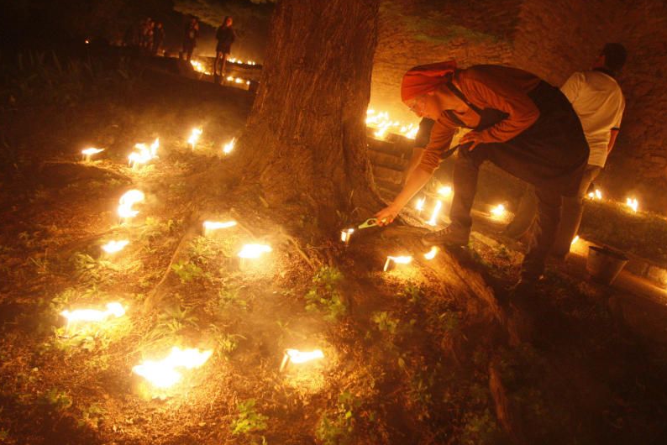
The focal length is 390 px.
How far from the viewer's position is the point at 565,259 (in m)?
5.29

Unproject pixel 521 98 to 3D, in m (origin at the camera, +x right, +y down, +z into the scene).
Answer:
(1.59, -1.04, 3.25)

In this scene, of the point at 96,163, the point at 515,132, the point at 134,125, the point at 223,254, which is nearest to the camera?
the point at 515,132

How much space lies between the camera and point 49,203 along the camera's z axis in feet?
16.6

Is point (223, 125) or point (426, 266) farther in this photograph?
point (223, 125)

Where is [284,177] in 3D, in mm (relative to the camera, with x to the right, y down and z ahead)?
(-571, -534, 4761)

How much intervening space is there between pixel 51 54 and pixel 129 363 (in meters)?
9.50

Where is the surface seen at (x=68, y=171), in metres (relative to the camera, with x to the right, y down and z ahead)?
(-3.62, -0.69, 5.68)

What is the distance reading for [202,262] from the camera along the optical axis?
395cm

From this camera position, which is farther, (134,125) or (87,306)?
(134,125)

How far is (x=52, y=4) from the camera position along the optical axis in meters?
11.2

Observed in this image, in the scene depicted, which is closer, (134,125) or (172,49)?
(134,125)

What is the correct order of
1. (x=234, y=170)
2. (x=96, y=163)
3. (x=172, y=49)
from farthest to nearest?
(x=172, y=49) > (x=96, y=163) > (x=234, y=170)

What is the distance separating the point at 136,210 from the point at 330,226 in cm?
234

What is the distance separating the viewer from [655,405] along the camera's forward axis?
10.1 feet

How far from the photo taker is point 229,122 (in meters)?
8.92

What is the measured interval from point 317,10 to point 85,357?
158 inches

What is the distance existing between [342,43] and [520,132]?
2296mm

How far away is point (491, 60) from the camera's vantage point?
414 inches

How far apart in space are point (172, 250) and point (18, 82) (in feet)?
18.1

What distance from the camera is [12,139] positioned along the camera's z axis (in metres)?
6.01

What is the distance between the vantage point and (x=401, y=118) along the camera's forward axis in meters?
13.9

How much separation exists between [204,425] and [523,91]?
3601 millimetres
